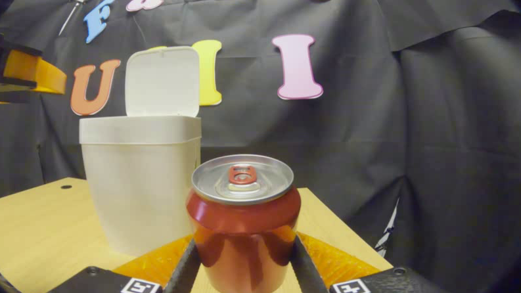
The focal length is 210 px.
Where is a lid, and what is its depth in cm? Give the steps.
Location: (238, 180)
Edge pixels: (191, 179), (292, 179)
Size in pixels = 292 - 191 = 101 px
True size ~ 5.4 cm
Depth = focal length * true size / size in pixels = 210 * 5.4 / 101 = 11.2 cm
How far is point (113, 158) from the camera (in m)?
0.277
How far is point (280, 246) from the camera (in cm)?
10.1
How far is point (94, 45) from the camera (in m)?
0.771
